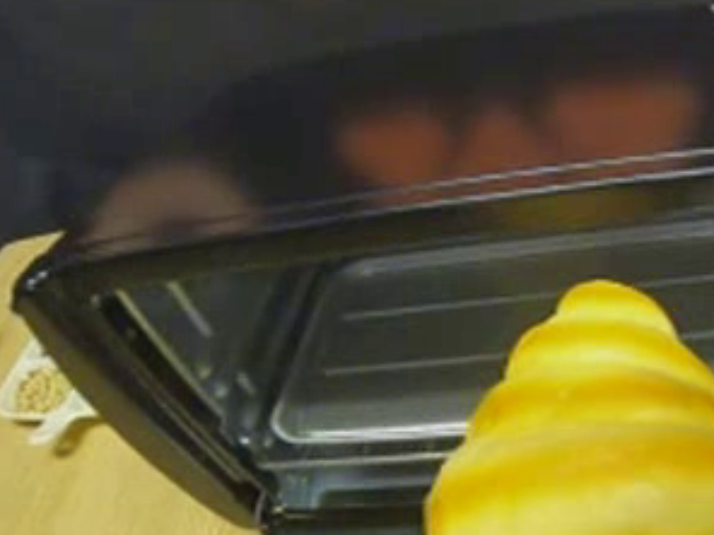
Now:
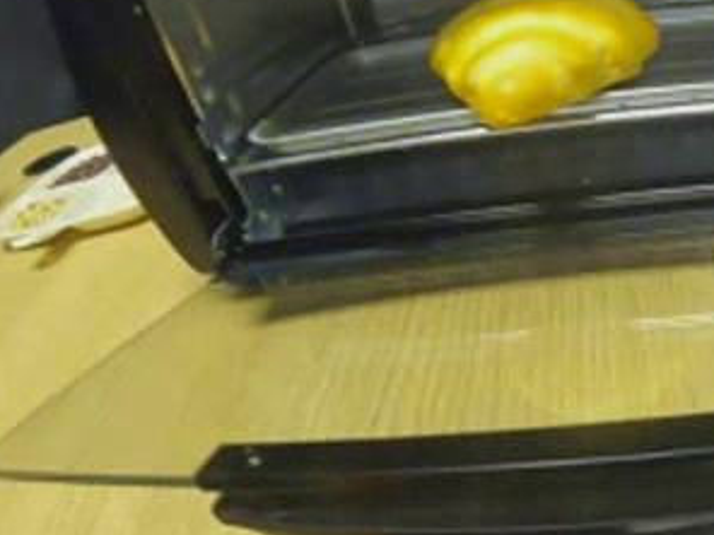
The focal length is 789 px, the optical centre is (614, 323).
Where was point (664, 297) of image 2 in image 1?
out of view
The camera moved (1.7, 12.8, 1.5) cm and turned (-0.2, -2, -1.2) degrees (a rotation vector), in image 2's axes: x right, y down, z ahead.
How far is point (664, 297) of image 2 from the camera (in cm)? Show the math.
In image 1: out of view, so can't triangulate
Depth ≈ 29.1 cm
